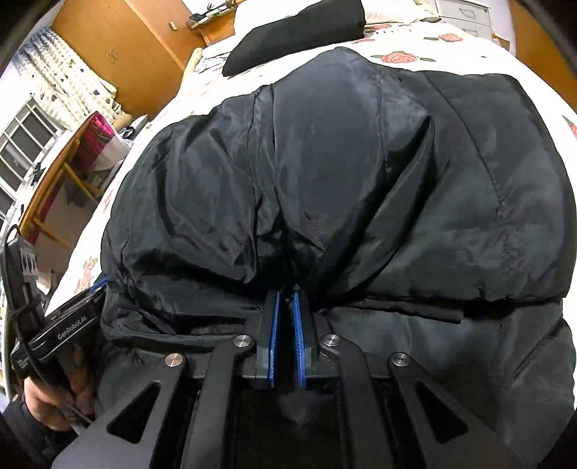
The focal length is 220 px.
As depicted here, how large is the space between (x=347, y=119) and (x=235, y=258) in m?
0.11

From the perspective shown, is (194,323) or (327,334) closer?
(327,334)

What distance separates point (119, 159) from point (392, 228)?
1330 millimetres

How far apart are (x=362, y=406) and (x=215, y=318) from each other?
10.6 cm

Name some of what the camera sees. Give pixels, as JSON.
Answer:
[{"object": "wooden chair", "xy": [61, 173]}]

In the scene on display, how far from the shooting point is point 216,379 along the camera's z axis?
0.06 meters

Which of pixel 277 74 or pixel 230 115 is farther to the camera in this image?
pixel 277 74

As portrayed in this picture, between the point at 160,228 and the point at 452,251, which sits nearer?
the point at 452,251

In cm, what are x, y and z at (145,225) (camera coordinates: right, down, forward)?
(-11.5, -1.4, 15.4)

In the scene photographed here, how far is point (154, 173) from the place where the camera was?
16.1 centimetres

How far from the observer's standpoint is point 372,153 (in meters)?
0.10

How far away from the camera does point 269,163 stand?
134mm

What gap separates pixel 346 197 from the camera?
0.11m

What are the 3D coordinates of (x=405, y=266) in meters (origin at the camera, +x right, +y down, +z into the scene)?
(0.062, 0.012, 0.103)

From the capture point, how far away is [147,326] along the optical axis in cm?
13.6

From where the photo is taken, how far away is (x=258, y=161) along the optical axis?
138mm

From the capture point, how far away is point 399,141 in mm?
99
